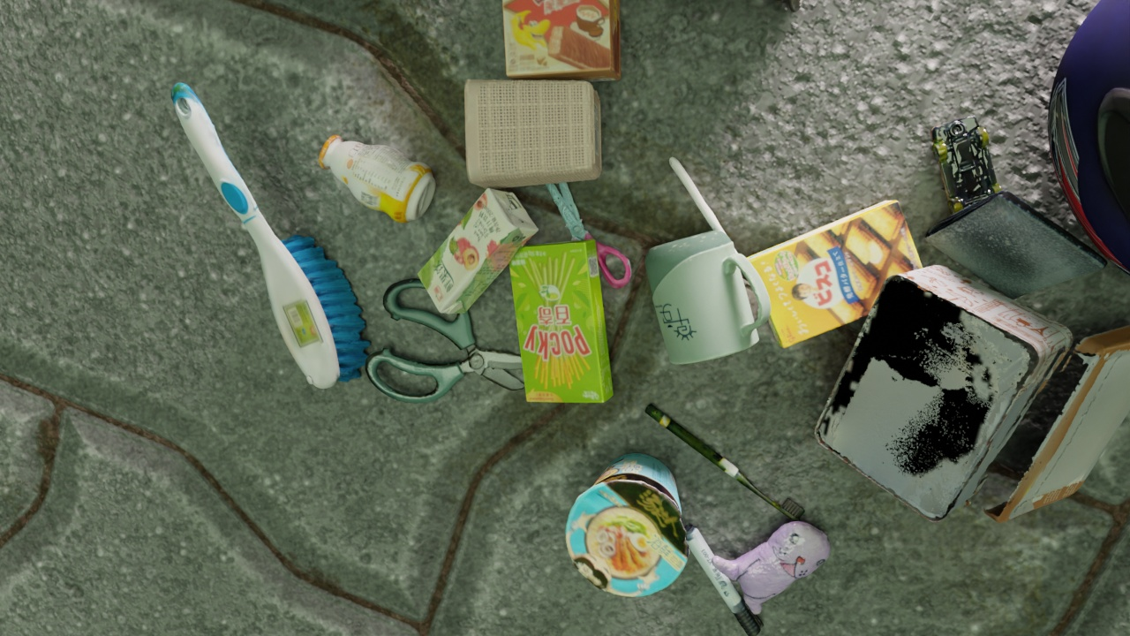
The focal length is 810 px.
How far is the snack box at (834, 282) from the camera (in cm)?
72.7
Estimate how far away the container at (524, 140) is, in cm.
73.0
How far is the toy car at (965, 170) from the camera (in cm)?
69.5
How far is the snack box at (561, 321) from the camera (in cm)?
78.5
